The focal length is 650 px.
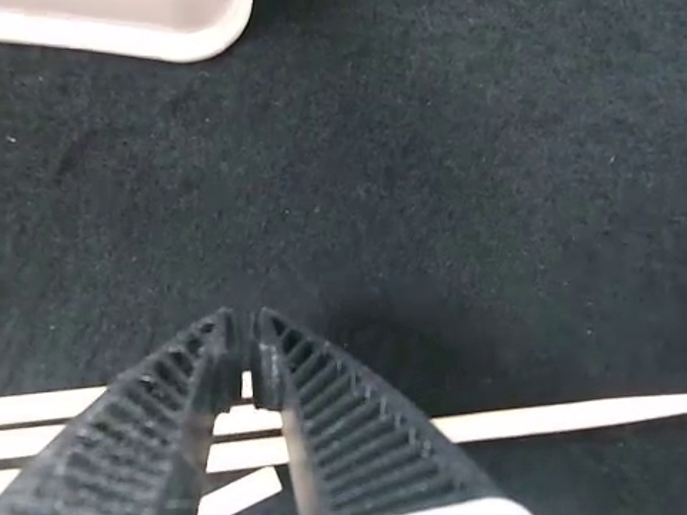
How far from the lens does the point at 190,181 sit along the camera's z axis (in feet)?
0.529

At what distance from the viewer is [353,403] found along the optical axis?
0.103 metres

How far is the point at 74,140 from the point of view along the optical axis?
0.527 feet

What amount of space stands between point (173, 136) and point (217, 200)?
0.021 metres

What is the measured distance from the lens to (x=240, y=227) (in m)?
0.160

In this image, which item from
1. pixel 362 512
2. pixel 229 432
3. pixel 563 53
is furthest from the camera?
pixel 563 53

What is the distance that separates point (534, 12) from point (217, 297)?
11.6 centimetres

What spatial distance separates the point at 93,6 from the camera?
0.496 feet

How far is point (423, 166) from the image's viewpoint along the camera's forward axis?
16.8cm

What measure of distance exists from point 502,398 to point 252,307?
2.47 inches

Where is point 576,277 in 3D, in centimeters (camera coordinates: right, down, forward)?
(5.7, 0.5, 16.6)

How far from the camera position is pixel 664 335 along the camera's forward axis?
0.165 m

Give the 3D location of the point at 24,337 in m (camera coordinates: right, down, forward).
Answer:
(-0.075, 0.019, 0.149)

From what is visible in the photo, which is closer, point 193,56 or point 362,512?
point 362,512

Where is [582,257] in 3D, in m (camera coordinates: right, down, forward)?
(0.059, 0.000, 0.167)

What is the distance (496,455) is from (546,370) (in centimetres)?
2.4

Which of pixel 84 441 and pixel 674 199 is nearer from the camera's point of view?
pixel 84 441

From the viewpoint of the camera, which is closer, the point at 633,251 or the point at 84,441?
the point at 84,441

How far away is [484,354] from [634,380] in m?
0.036

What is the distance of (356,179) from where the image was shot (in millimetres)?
166

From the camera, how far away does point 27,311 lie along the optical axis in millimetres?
150

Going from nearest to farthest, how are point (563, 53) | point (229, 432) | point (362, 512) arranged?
point (362, 512)
point (229, 432)
point (563, 53)

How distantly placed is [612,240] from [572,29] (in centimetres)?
5.9
